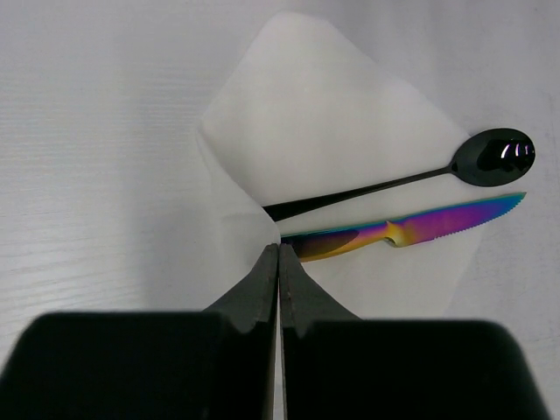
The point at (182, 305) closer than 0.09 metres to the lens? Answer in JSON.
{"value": false}
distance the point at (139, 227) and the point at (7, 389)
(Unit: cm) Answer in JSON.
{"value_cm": 16.6}
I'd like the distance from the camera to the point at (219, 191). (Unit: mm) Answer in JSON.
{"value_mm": 197}
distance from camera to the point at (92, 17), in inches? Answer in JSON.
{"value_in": 7.1}
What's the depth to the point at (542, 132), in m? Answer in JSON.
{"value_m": 0.273}
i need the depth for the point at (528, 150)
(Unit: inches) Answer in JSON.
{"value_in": 9.2}
